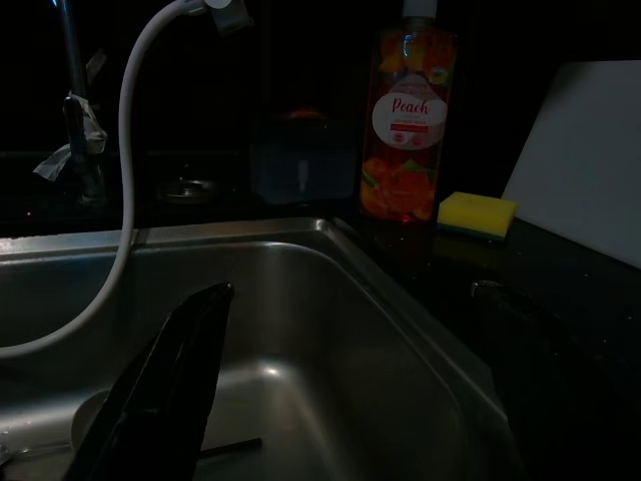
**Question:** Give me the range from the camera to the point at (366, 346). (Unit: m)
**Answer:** It's roughly 0.377 metres from the lens.

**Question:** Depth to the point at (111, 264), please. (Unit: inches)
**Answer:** Depth: 16.6 inches.

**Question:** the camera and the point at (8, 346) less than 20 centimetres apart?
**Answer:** no

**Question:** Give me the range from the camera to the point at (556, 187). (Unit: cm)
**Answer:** It's 47.2 centimetres away.

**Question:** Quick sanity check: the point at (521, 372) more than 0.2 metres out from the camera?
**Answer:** no

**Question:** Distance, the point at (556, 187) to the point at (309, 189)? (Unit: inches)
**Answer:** Around 11.4 inches.

